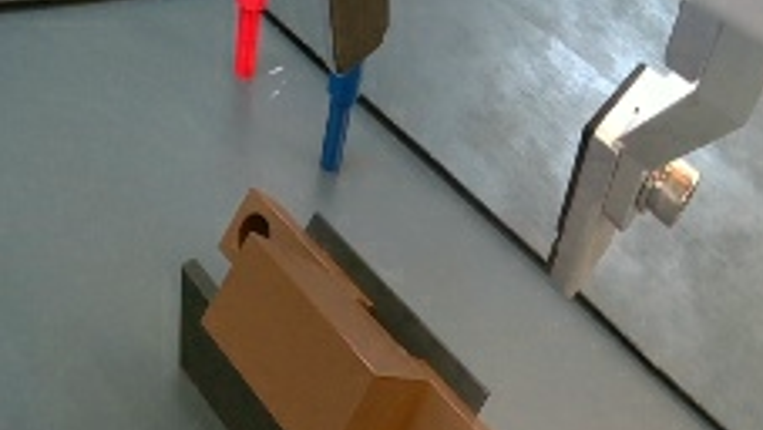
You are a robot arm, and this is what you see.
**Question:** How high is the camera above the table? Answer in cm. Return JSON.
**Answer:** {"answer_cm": 21.6}

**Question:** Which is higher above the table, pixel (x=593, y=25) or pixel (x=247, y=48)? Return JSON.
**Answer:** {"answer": "pixel (x=593, y=25)"}

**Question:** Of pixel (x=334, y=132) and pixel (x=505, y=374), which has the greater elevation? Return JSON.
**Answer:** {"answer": "pixel (x=334, y=132)"}

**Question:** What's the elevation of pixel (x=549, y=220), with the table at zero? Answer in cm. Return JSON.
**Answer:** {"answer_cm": 2.3}

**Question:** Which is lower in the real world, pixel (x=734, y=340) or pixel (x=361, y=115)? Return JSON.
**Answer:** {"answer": "pixel (x=361, y=115)"}

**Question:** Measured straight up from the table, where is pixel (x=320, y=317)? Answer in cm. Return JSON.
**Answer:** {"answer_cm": 9.2}

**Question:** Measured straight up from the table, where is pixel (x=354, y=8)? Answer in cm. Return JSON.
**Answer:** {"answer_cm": 15.8}

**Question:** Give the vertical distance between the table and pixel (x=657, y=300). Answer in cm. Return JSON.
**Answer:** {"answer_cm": 2.7}

